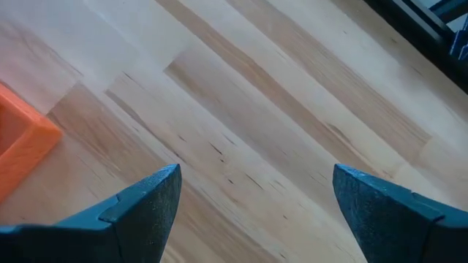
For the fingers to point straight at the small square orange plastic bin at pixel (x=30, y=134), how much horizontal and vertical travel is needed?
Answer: left by 135 millimetres / up by 5 millimetres
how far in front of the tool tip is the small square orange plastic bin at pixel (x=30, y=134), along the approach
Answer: 35 millimetres
